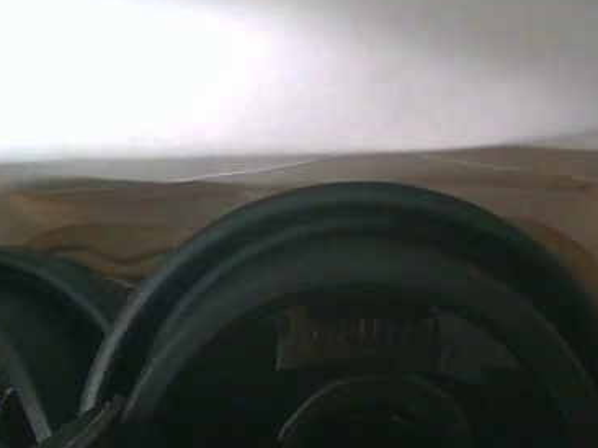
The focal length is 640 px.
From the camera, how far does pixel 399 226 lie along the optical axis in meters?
0.09

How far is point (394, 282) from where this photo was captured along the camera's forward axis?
8.0 cm

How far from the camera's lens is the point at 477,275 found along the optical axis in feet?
0.26

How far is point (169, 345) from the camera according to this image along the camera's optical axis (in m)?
0.08

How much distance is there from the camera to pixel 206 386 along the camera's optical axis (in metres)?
0.08

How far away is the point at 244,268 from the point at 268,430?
21 millimetres

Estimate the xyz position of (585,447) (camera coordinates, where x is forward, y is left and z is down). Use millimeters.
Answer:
(79, -36, 28)

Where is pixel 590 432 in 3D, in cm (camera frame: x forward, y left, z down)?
(7.9, -3.7, 2.7)

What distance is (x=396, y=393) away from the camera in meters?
0.08

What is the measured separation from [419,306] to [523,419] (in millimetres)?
20

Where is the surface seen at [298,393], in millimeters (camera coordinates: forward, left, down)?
(82, 0, 22)

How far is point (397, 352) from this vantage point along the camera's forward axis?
3.20 inches

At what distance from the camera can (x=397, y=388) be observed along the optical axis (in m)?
0.08

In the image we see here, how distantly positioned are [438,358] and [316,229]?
25mm

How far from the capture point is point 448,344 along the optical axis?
81mm

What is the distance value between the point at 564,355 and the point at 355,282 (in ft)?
0.09
